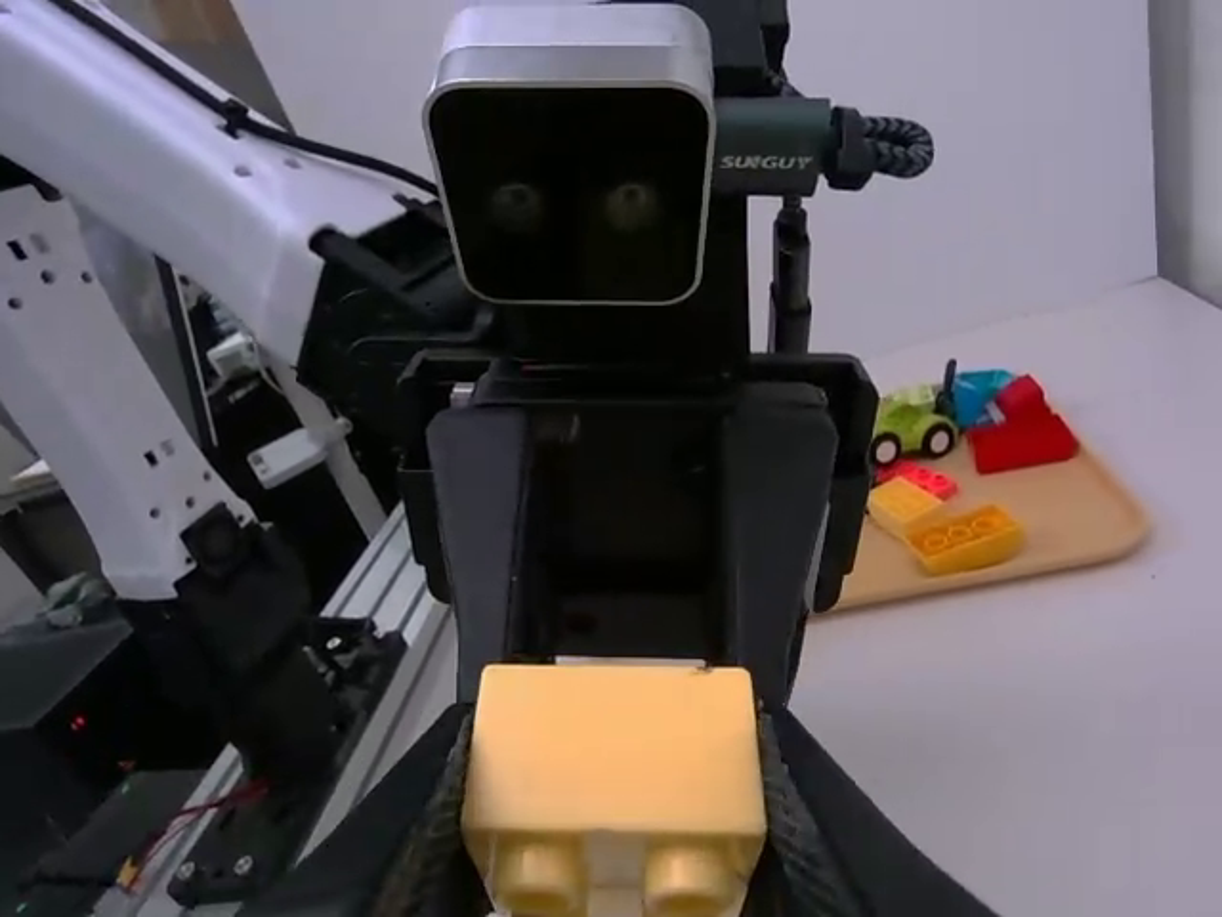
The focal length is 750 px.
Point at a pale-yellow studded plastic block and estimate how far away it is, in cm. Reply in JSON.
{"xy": [617, 788], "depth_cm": 7.9}
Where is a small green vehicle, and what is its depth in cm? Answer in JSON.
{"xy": [913, 425], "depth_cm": 58.8}
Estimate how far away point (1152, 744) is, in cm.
33.9
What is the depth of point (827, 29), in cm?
67.1
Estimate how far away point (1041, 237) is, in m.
0.732
